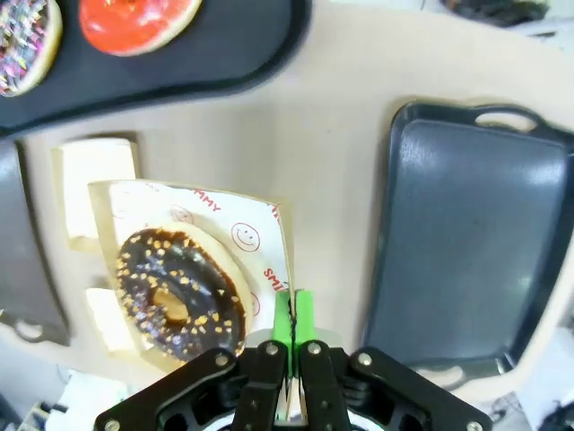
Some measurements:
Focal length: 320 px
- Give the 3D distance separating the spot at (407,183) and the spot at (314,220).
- approx. 11.2cm
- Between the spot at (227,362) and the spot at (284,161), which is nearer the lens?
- the spot at (227,362)
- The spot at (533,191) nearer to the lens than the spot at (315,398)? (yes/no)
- no
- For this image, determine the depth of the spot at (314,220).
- approx. 36.6cm
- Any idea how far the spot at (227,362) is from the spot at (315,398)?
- approx. 3.5cm
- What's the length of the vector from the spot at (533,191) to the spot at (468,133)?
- approx. 12.6cm
